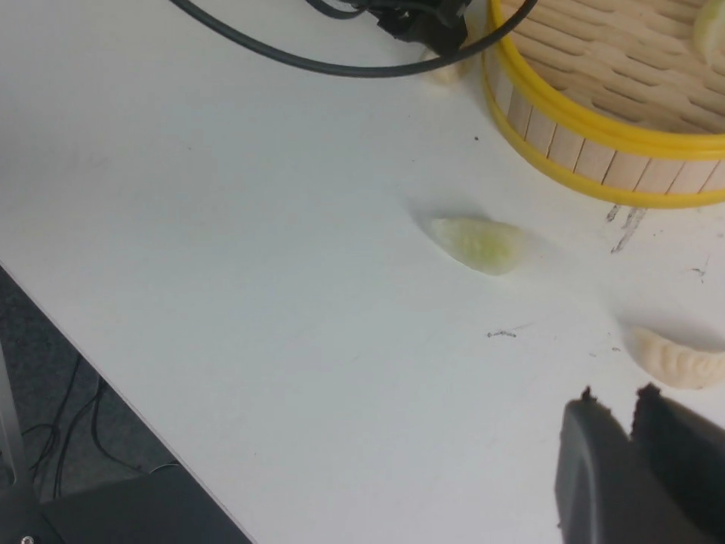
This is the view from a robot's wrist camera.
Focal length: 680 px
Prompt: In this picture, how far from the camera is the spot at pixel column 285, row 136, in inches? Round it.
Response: 19

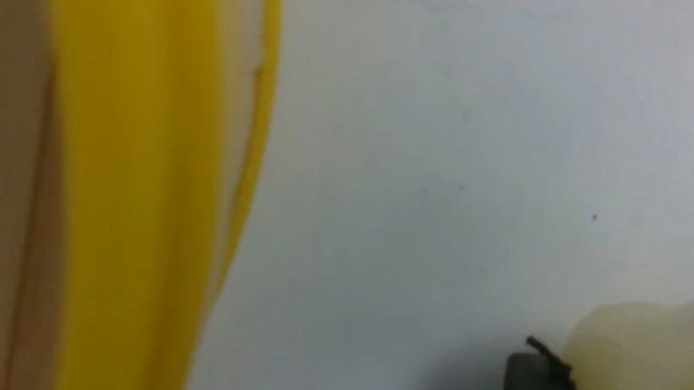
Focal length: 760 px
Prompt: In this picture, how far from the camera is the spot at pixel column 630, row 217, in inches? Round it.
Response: 5

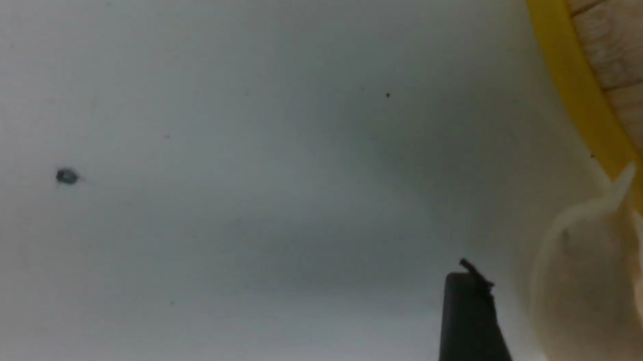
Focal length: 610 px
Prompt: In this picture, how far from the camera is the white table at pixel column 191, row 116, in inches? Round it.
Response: 5

